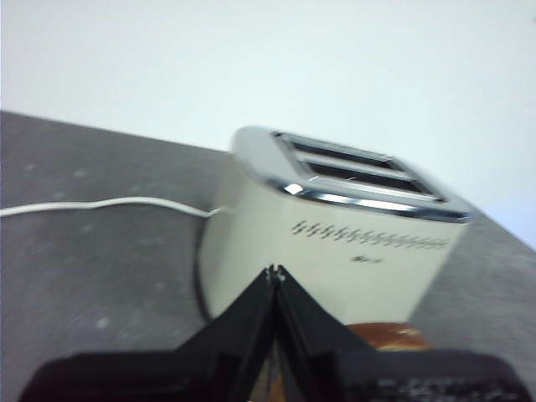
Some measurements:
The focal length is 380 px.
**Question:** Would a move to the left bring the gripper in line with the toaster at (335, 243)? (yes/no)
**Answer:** no

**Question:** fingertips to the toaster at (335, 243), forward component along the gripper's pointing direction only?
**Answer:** 17.9 centimetres in the pointing direction.

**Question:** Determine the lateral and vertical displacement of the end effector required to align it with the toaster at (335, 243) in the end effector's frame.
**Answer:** It's 5.3 centimetres right and 7.6 centimetres down.

